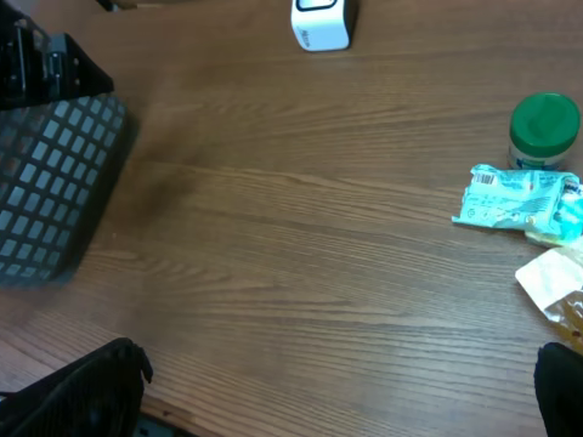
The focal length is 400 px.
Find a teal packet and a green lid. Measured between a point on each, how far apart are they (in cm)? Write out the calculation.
Teal packet: at (582, 194), depth ~ 41.5 cm
Green lid: at (547, 114), depth ~ 40.0 cm
Difference across the image ~ 9.3 cm
Depth difference = 41.5 - 40.0 = 1.5 cm
Distance = sqrt(difference across the image**2 + depth difference**2) = sqrt(9.3**2 + 1.5**2) = 9.4 cm
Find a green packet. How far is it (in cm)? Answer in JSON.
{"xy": [511, 199], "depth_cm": 43.7}
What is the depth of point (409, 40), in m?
0.598
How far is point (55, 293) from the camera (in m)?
0.666
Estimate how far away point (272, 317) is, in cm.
51.7
